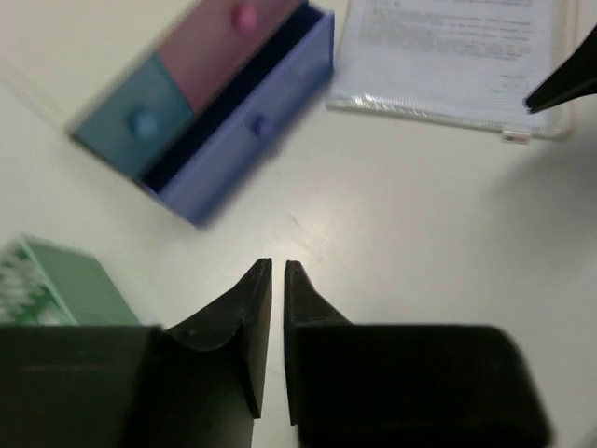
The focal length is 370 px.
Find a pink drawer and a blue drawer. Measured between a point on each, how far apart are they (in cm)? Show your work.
Pink drawer: pixel (210, 46), depth: about 27.4 cm
Blue drawer: pixel (191, 177), depth: about 30.6 cm
Difference across the image: about 9.8 cm
Depth difference = 30.6 - 27.4 = 3.2 cm
Distance = sqrt(difference across the image^2 + depth difference^2) = sqrt(9.8^2 + 3.2^2) = 10.3 cm
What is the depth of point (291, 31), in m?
0.350
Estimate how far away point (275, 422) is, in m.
0.312
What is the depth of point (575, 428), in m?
0.287
